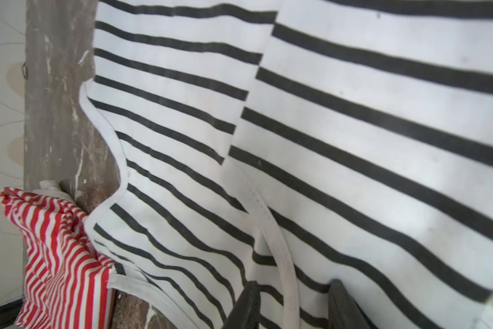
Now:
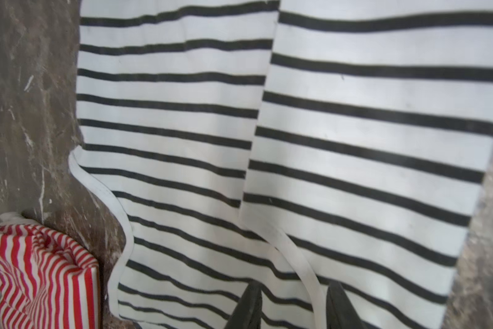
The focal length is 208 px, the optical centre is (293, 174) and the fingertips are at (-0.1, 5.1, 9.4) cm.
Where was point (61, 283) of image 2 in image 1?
[78, 277]
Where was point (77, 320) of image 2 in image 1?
[88, 318]
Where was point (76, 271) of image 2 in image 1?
[94, 268]
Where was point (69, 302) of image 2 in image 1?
[82, 299]
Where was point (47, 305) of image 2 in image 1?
[63, 294]
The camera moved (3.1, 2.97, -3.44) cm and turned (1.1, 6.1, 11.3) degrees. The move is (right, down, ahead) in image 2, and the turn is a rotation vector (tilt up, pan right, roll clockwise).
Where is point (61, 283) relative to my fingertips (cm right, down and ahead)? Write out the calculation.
Same point in image 1: (78, 277)
Lens distortion: small
Corrected for the turn = (78, 277) rotated by (-1.1, -6.1, -11.3) degrees = (53, 343)
Disparity in y = 343 − 283 = 60 px
Pixels from centre = 343 − 174 = 169 px
Depth = (focal length × move down − pixels from centre × move ahead) ÷ disparity = (208 × 2.97 − 169 × (-3.44)) ÷ 60 = (617.76 − (-581.36)) ÷ 60 = 1199.12 ÷ 60 = 20.0 cm
Right of the camera ≈ -22.4 cm
Down from the camera ≈ 9.8 cm
Offset = (right, down, depth) − fingertips = (-22.4, 9.8, 20.0) − (-0.1, 5.1, 9.4) = (-22.3, 4.7, 10.6) cm
Would closing now pinch that exact spot? no
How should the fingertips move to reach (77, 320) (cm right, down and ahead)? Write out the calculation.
Same point in image 1: (88, 318)
Lens distortion: small
Corrected for the turn = (88, 318) rotated by (-1.1, -6.1, -11.3) degrees = (74, 386)
Disparity in y = 386 − 320 = 66 px
Pixels from centre = 386 − 174 = 212 px
Depth = (focal length × move down − pixels from centre × move ahead) ÷ disparity = (208 × 2.97 − 212 × (-3.44)) ÷ 66 = (617.76 − (-729.28)) ÷ 66 = 1347.04 ÷ 66 = 20.4 cm
Right of the camera ≈ -21.3 cm
Down from the camera ≈ 13.3 cm
Offset = (right, down, depth) − fingertips = (-21.3, 13.3, 20.4) − (-0.1, 5.1, 9.4) = (-21.2, 8.2, 11.0) cm
Would closing now pinch that exact spot? no
